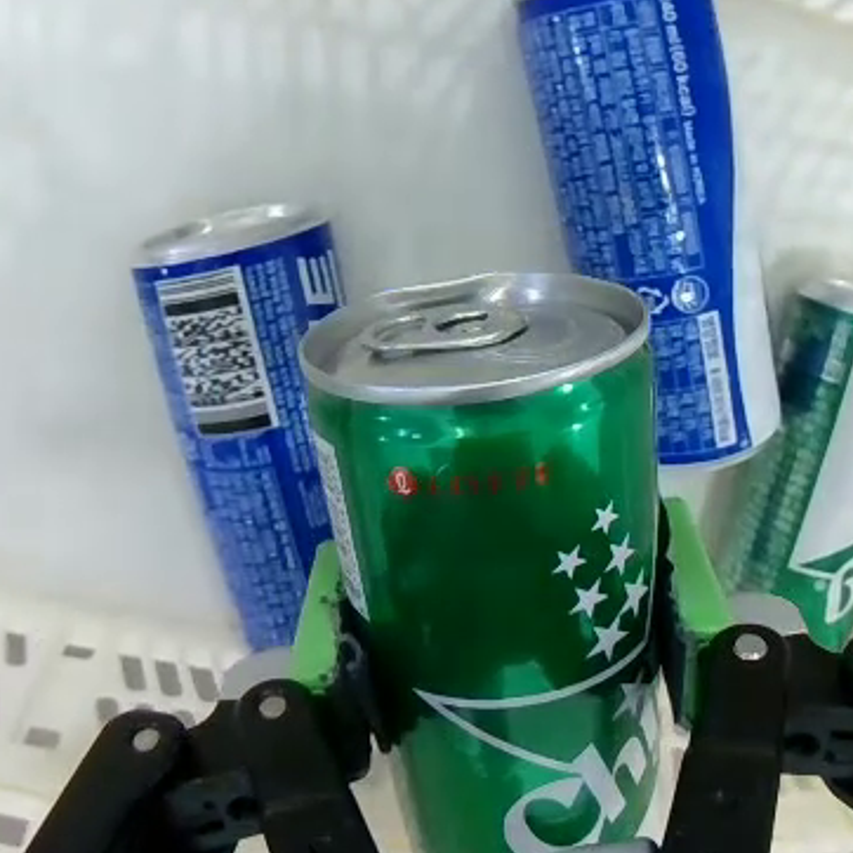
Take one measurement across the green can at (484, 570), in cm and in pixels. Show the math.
Physical size ≈ 4.5 cm
Endpoints: (348, 592), (653, 543)
Size in the image = √((653 − 348)² + (592 − 543)²) = 309 px
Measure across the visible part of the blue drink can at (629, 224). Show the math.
Physical size ≈ 4.4 cm
Endpoints: (567, 237), (736, 203)
Size in the image = √((736 − 567)² + (237 − 203)²) = 172 px
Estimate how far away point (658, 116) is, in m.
0.194
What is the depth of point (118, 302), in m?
0.239
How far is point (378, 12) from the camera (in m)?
0.227
